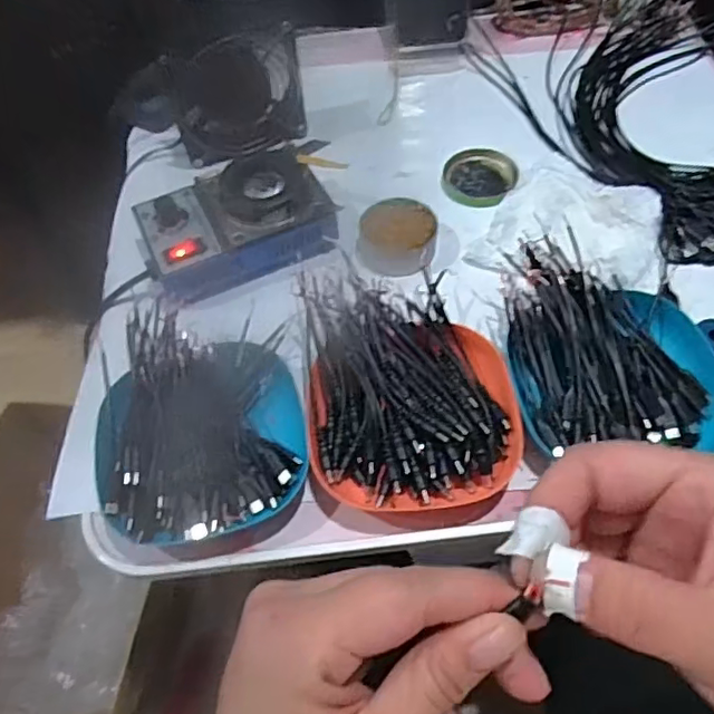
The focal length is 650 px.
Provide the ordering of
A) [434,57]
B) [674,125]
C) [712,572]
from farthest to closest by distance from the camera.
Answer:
[434,57]
[674,125]
[712,572]

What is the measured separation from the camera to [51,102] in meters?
1.121

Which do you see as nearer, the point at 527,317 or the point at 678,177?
the point at 527,317

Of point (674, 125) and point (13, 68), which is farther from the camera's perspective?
point (13, 68)

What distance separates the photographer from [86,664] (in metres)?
0.732

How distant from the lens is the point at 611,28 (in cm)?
68.6

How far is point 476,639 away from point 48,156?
3.946ft

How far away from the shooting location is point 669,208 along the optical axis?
535 mm

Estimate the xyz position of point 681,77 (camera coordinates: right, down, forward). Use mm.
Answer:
(324, -279, 647)

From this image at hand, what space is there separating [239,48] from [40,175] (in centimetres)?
73.1

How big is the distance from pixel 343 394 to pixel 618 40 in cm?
51.2

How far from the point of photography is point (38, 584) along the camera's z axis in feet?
2.397

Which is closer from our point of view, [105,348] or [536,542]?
[536,542]

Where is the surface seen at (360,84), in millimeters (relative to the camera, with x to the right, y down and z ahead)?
(4, -284, 674)

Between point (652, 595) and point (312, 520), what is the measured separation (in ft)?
0.913

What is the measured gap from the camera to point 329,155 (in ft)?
2.009

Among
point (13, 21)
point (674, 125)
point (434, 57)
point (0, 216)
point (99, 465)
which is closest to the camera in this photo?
point (99, 465)

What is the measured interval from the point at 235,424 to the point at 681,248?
38.0 centimetres

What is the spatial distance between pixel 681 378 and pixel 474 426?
15.1 cm

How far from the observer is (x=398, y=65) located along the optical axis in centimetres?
69.0

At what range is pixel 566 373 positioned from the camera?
1.460ft

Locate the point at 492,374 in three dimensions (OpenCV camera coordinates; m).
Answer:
(0.095, 0.012, 0.452)

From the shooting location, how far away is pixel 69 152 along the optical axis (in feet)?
3.806
